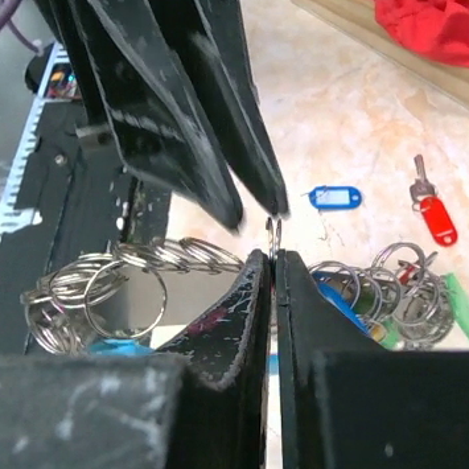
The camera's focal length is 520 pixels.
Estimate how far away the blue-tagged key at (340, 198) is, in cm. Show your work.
True size ≈ 4.7 cm
Opposite edges: (309, 198), (361, 198)
Size in pixels = 361 − 309 = 52 px
Distance = focal length × true size ÷ size in pixels = 520 × 4.7 ÷ 52 = 47.0 cm
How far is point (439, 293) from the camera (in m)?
0.422
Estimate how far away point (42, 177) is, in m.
0.508
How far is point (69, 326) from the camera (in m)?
0.431
